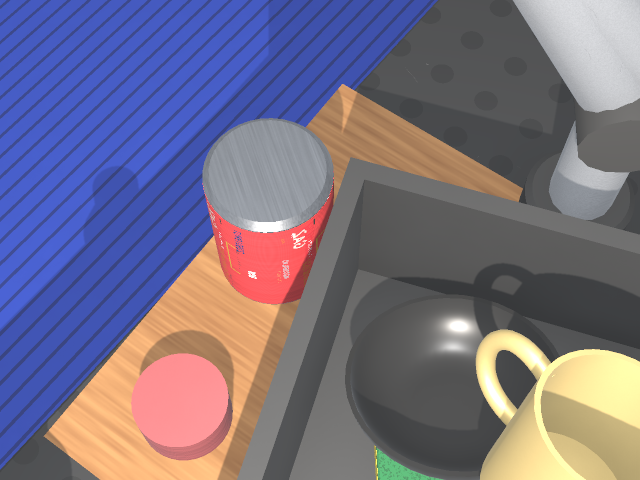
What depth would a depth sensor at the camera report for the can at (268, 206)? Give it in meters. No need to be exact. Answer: 0.54 m
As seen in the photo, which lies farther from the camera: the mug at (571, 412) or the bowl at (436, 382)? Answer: The bowl
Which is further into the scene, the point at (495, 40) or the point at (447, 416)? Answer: The point at (495, 40)
